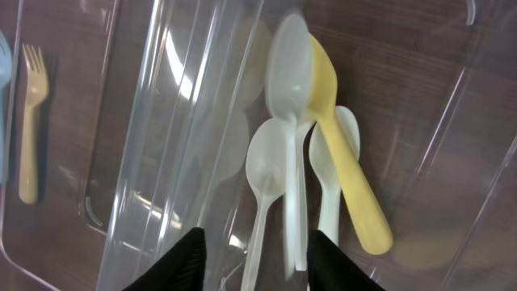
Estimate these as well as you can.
the yellow spoon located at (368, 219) lateral position vs fingertips: right: 7 cm
Image-frame vertical shift to point the gripper at the yellow fork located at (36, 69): up
gripper advance needed to reach the yellow fork: 19 cm
the yellow fork sideways correction: left: 21 cm
approach-axis distance from the jaw tips to the yellow spoon: 7 cm
